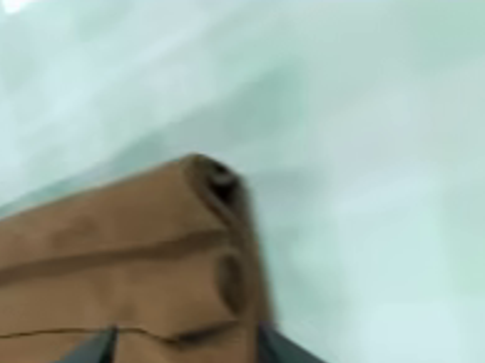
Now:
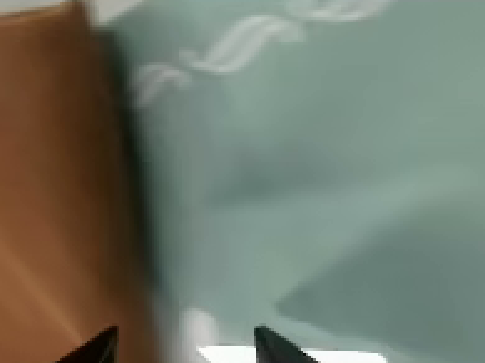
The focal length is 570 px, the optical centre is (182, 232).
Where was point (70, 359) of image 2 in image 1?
on the gripper
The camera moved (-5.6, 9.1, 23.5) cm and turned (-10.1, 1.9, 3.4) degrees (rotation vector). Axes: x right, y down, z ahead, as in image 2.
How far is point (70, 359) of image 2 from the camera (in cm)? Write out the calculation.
Same point in image 1: it moves with the camera, so can't triangulate
Depth ~ 16.1 cm
